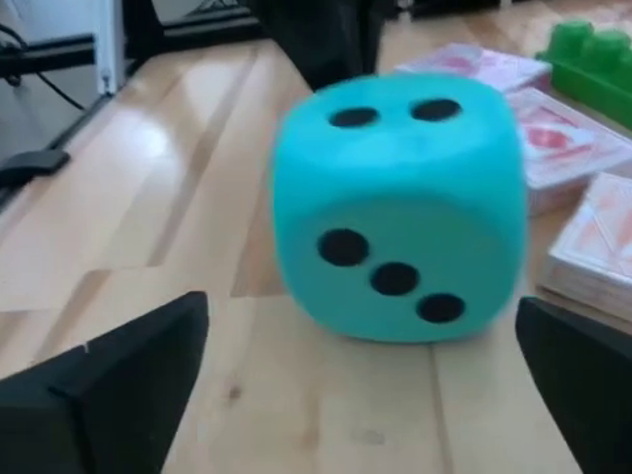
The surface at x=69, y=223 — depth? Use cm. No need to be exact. 28cm
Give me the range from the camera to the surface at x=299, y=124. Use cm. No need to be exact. 14cm
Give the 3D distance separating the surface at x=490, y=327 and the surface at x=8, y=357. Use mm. 214mm
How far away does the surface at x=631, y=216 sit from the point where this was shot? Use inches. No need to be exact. 7in
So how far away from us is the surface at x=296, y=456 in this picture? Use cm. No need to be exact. 14cm
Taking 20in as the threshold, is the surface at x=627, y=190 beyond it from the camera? nope
